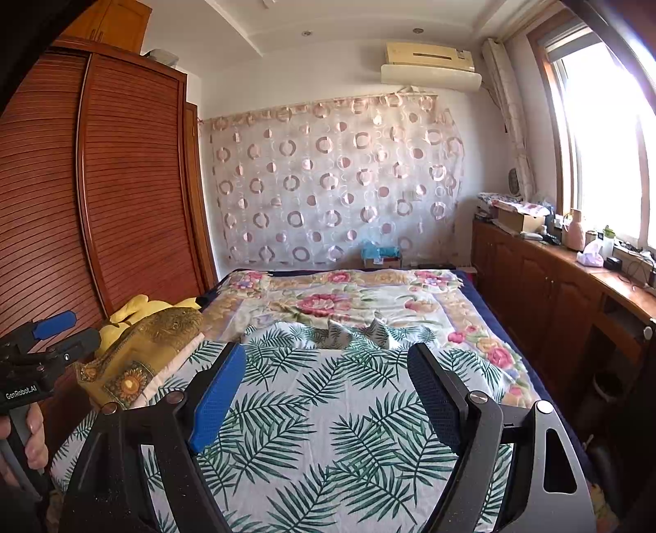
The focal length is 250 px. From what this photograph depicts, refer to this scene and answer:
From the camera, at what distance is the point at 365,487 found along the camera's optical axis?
0.619ft

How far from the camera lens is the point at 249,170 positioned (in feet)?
6.387

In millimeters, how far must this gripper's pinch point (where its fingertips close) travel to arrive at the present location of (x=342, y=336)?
653

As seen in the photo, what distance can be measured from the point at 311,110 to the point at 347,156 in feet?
1.620

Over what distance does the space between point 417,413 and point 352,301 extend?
91.9 cm

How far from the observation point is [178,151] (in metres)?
1.061

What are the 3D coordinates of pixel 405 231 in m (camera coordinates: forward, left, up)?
(1.992, -0.639, 0.407)

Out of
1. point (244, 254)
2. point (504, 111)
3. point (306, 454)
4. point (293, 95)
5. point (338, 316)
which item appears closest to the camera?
point (306, 454)

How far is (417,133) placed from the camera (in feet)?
5.552

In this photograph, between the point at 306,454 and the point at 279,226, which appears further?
the point at 279,226

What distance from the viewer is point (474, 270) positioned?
1841 mm

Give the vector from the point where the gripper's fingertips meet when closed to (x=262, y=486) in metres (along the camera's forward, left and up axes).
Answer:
(0.062, 0.067, -0.173)

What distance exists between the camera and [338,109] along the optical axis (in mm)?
1706

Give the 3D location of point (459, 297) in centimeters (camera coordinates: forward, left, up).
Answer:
(111.0, -63.6, -8.2)

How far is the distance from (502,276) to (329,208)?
1427 millimetres

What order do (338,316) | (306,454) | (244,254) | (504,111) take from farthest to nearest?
(244,254) → (504,111) → (338,316) → (306,454)

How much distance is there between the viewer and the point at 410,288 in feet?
4.150

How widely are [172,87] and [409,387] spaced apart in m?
1.626

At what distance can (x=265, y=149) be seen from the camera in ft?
6.153

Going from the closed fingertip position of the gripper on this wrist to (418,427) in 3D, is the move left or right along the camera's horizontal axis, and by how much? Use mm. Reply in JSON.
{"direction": "right", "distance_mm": 108}

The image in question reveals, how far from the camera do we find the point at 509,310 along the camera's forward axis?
4.520ft

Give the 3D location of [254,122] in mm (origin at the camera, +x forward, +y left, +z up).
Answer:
(1799, 612, 1339)

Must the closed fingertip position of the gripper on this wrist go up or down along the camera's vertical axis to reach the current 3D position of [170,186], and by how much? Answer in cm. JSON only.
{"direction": "up", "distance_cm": 51.3}

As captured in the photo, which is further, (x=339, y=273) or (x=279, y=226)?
(x=279, y=226)

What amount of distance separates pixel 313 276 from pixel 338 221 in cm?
73.7

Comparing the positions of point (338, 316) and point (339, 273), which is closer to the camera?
point (338, 316)
